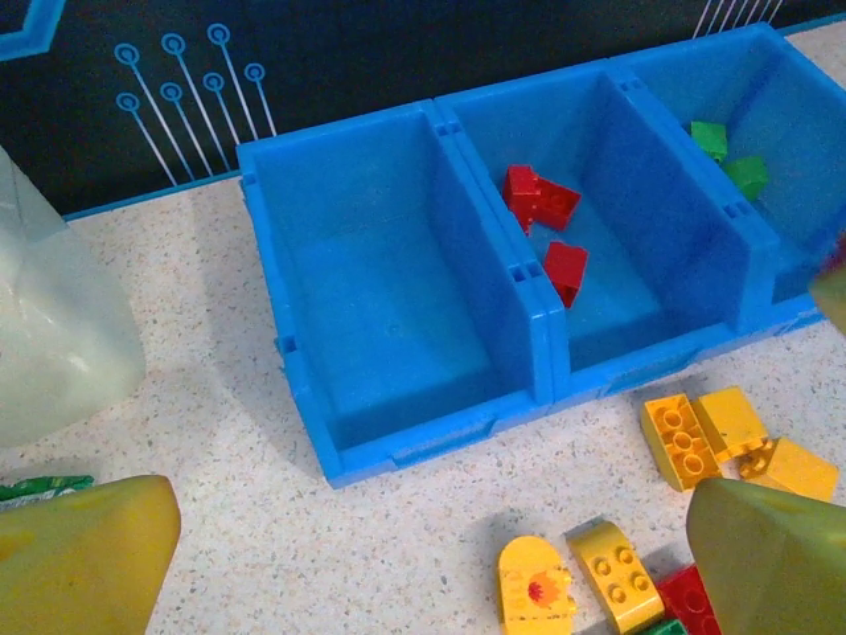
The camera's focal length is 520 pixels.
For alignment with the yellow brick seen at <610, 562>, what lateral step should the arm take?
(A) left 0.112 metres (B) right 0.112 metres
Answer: (B)
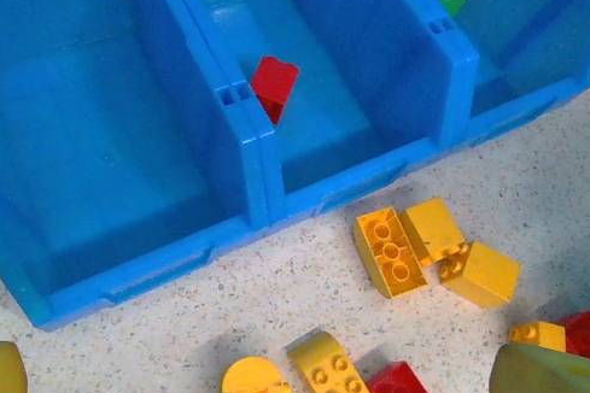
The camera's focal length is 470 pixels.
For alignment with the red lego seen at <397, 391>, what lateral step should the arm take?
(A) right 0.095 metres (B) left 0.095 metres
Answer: (A)
